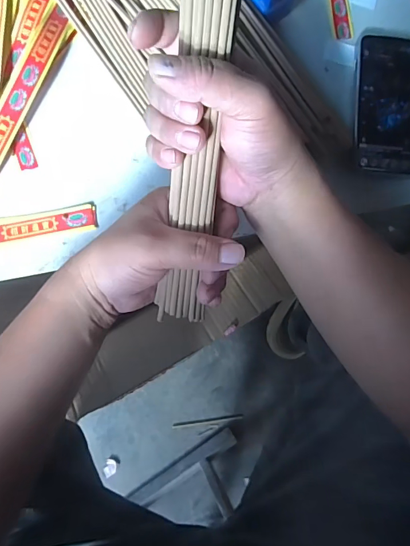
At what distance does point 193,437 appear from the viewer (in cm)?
81.9

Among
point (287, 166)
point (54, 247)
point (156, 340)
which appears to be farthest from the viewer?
point (156, 340)

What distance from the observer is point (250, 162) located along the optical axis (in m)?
0.243

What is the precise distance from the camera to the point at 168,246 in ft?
0.841

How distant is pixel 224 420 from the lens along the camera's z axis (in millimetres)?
831

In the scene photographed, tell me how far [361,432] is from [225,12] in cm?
36.3

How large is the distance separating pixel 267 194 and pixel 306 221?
0.108 feet

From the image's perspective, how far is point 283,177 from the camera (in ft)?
0.844

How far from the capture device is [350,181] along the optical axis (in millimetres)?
417

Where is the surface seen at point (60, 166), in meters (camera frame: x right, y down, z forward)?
(-0.155, -0.114, 0.403)

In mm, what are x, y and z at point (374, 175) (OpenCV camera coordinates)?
(184, -107, 417)

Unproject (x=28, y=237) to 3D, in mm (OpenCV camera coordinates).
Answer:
(-176, -36, 381)

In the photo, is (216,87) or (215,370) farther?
(215,370)

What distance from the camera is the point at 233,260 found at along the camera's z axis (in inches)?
10.35

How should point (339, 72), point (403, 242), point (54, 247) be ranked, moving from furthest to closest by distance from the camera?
point (403, 242)
point (339, 72)
point (54, 247)

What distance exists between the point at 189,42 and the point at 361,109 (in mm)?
268

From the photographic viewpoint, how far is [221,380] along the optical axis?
0.828 metres

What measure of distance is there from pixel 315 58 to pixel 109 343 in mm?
462

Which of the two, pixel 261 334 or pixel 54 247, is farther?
pixel 261 334

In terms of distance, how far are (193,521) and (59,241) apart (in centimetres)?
67.6

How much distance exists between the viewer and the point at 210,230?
27.5cm

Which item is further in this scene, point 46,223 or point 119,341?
point 119,341

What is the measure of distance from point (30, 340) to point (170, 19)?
23.2cm
